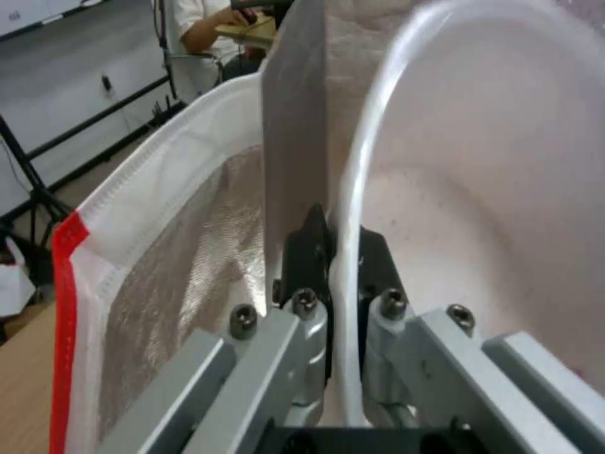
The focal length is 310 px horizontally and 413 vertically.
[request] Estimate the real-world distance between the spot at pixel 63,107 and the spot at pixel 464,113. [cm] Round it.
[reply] 287
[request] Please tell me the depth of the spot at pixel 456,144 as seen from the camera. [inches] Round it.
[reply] 8
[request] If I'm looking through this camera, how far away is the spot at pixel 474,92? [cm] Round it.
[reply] 19
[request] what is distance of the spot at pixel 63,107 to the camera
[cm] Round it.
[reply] 227
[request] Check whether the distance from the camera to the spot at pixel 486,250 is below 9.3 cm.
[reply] no
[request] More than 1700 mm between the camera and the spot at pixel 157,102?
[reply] yes
